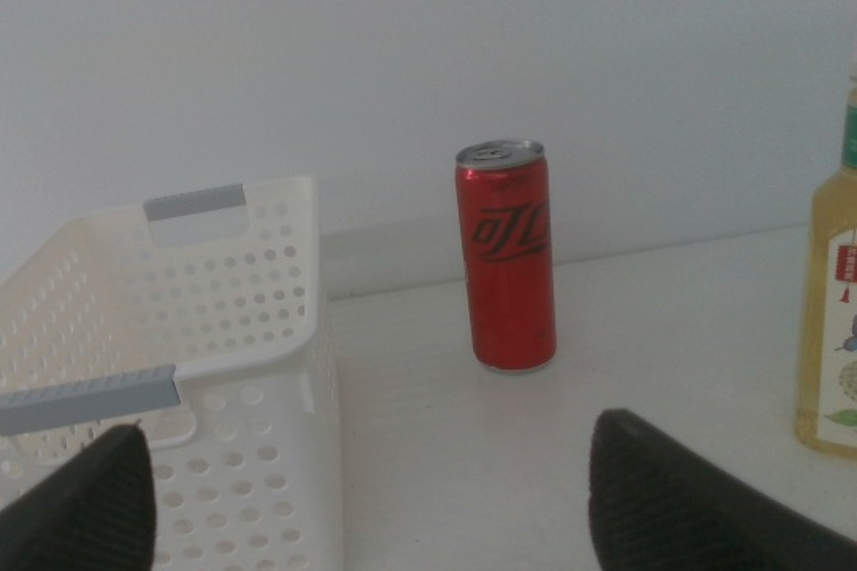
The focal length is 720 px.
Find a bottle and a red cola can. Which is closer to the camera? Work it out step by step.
Bottle: pixel (827, 367), depth ≈ 35.5 cm
Red cola can: pixel (502, 191), depth ≈ 43.4 cm
Compare the depths: 35.5 < 43.4
Answer: bottle
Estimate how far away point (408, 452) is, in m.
0.447
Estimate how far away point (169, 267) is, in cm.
52.9
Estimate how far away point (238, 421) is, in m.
0.287
